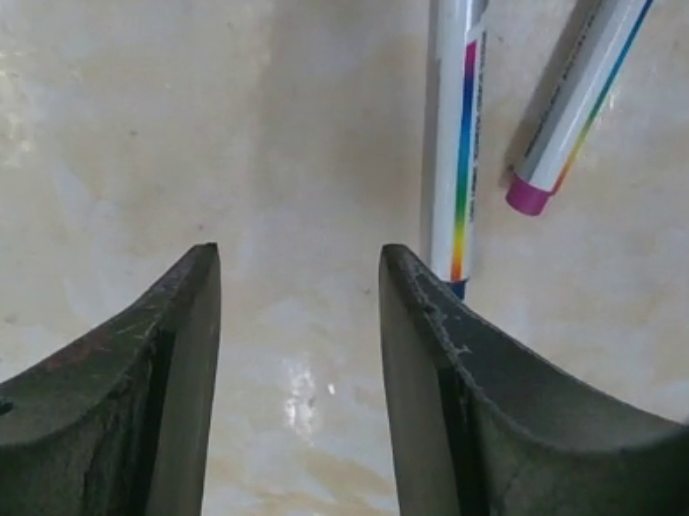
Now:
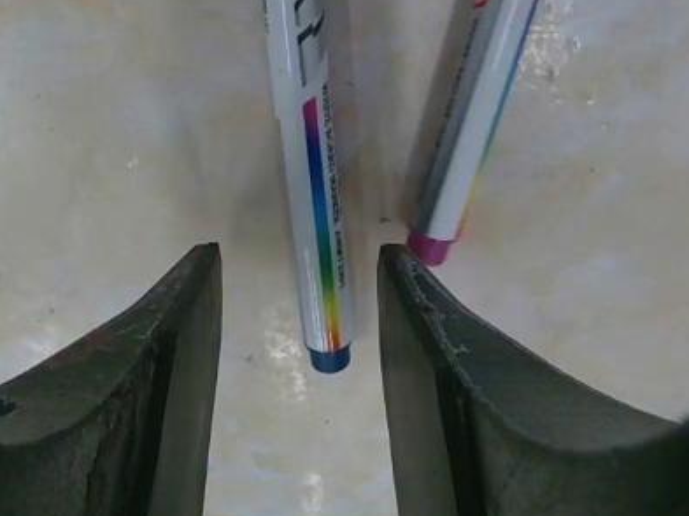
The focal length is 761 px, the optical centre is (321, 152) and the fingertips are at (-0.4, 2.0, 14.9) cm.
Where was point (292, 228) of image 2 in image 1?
[435, 162]
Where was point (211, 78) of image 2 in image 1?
[382, 21]
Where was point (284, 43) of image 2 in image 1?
out of view
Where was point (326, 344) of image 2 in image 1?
[450, 274]
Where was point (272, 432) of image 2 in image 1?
[375, 367]
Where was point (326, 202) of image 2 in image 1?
[470, 139]
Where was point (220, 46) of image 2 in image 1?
out of view
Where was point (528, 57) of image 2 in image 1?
[657, 28]
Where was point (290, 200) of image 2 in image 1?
[438, 136]
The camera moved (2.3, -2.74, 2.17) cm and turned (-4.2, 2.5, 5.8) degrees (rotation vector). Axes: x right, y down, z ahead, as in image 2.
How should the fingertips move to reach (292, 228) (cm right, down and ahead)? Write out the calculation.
Match in image 1: (435, 162)
Lens distortion: small
Without the rotation = (435, 162) rotated by (4.2, -2.5, -5.8) degrees = (399, 96)
Shift in y = 96 − 228 = -132 px
Pixels from centre = 96 − 152 = -56 px
Depth = (focal length × move down − pixels from centre × move ahead) ÷ shift = (761 × (-2.74) − (-56) × 2.17) ÷ (-132) = (-2085.14 − (-121.52)) ÷ (-132) = -1963.62 ÷ (-132) = 14.9 cm
Right of the camera = (x − centre x) × depth ÷ focal length = (292 − 321) × 14.9 ÷ 761 = -0.6 cm
Down from the camera = (y − centre y) × depth ÷ focal length = (228 − 152) × 14.9 ÷ 761 = 1.5 cm
From the fingertips = (right, down, depth) − fingertips = (-0.6, 1.5, 14.9) − (-0.4, 2.0, 14.9) = (-0.2, -0.5, 0.0) cm
Between the fingers? yes
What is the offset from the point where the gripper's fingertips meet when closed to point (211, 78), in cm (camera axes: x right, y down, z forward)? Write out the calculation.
Match in image 1: (382, 21)
Lens distortion: small
Without the rotation = (382, 21) rotated by (4.2, -2.5, -5.8) degrees = (333, -41)
Shift in x = 333 − 211 = 122 px
Pixels from centre = 333 − 321 = 12 px
Depth = (focal length × move right − pixels from centre × move ahead) ÷ shift = (761 × 2.3 − 12 × 2.17) ÷ 122 = (1750.3 − 26.04) ÷ 122 = 1724.26 ÷ 122 = 14.1 cm
Right of the camera = (x − centre x) × depth ÷ focal length = (211 − 321) × 14.1 ÷ 761 = -2.0 cm
Down from the camera = (y − centre y) × depth ÷ focal length = (78 − 152) × 14.1 ÷ 761 = -1.4 cm
From the fingertips = (right, down, depth) − fingertips = (-2.0, -1.4, 14.1) − (-0.4, 2.0, 14.9) = (-1.6, -3.4, -0.8) cm
Between the fingers? no
